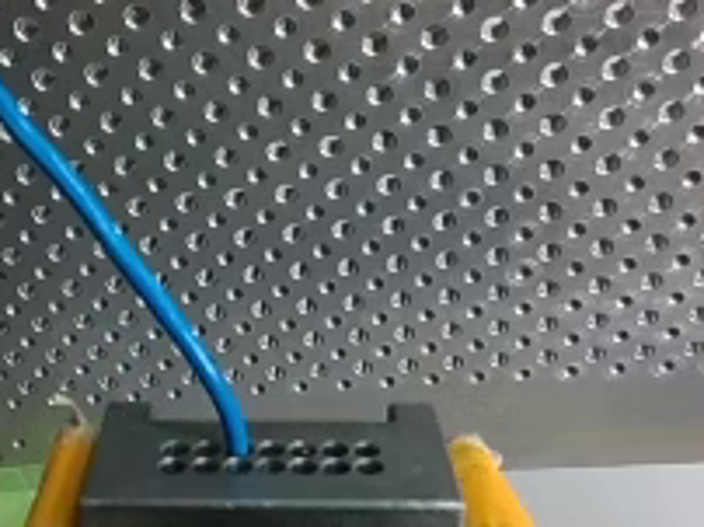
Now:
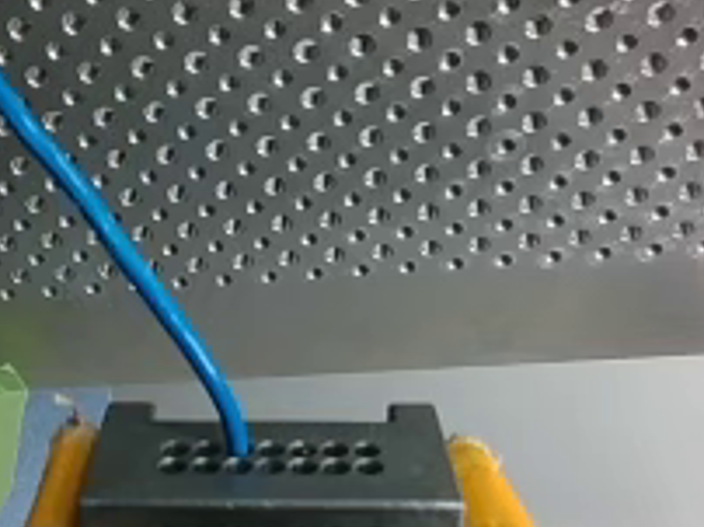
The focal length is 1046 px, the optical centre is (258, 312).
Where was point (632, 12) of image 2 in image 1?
[639, 156]
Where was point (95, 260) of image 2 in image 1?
[137, 371]
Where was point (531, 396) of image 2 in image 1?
[555, 484]
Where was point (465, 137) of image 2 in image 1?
[485, 264]
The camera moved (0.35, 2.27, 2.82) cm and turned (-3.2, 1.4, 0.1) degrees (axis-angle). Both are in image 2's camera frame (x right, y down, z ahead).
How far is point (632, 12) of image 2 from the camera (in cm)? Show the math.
Same point in image 1: (639, 156)
Lens distortion: small
Without the rotation = (639, 156) rotated by (3.2, -1.4, -0.1) degrees = (614, 97)
Parallax in y = 97 - 12 = 85 px
Pixels from centre = 97 - 312 = -215 px
Depth = (focal length × move down - pixels from centre × move ahead) / parallax = (1046 × 2.27 - (-215) × 2.82) / 85 = (2374.42 - (-606.3)) / 85 = 2980.72 / 85 = 35.1 cm
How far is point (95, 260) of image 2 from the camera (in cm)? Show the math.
Same point in image 1: (137, 371)
Lens distortion: small
Without the rotation = (137, 371) rotated by (3.2, -1.4, -0.1) degrees = (111, 313)
Parallax in y = 313 - 260 = 53 px
Pixels from centre = 313 - 312 = 1 px
Depth = (focal length × move down - pixels from centre × move ahead) / parallax = (1046 × 2.27 - 1 × 2.82) / 53 = (2374.42 - 2.82) / 53 = 2371.6 / 53 = 44.7 cm
